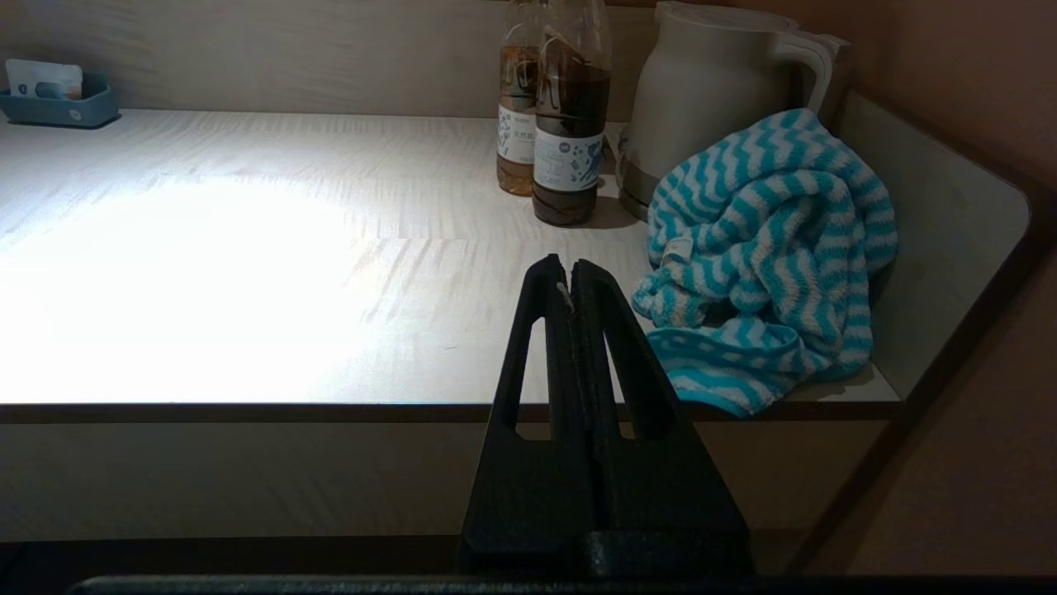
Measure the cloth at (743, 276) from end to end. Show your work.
Physical size ~ 17.6 cm
Endpoints: (652, 320), (891, 207)
Size in the image = sqrt((891 - 652)**2 + (320 - 207)**2) = 264 px
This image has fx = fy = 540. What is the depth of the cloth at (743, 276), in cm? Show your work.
Depth = focal length * physical size / size in the image = 540 * 17.6 / 264 = 36.0 cm
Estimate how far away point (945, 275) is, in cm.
32.9
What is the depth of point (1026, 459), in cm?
30.2
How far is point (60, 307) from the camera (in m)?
0.400
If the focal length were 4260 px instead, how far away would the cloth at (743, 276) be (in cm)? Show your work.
Depth = focal length * physical size / size in the image = 4260 * 17.6 / 264 = 284.0 cm
